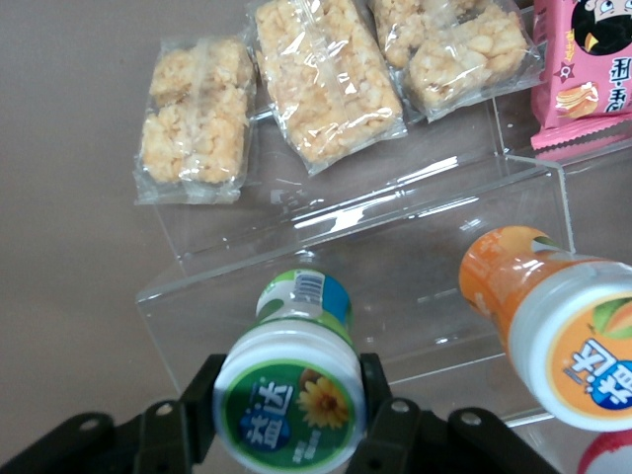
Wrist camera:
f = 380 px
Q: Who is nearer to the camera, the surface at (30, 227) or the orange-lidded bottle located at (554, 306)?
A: orange-lidded bottle located at (554, 306)
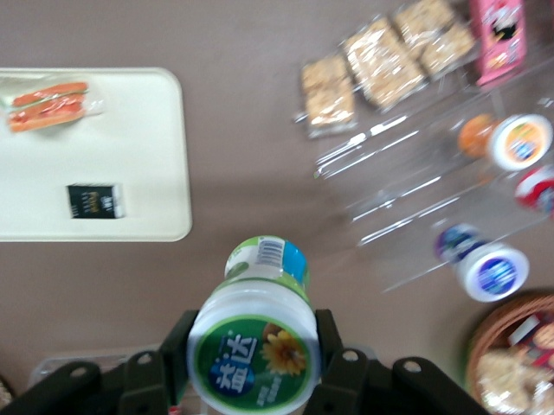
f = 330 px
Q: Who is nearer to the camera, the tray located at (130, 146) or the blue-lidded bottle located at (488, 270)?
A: blue-lidded bottle
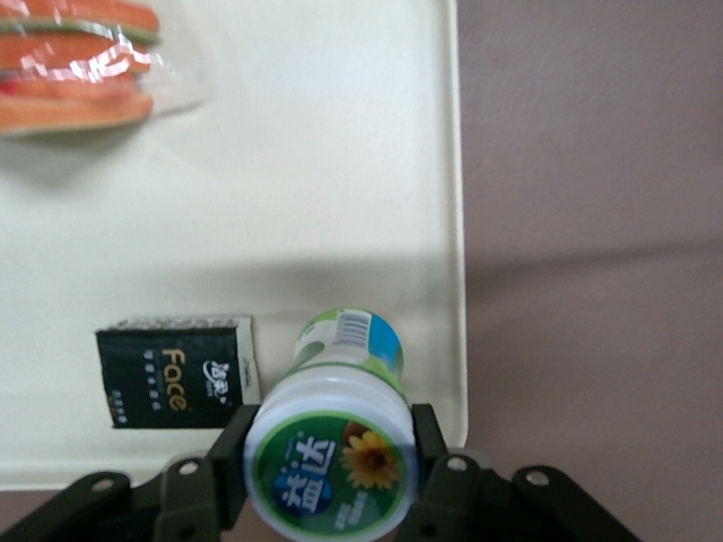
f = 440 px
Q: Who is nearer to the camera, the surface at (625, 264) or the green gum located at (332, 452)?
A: green gum located at (332, 452)
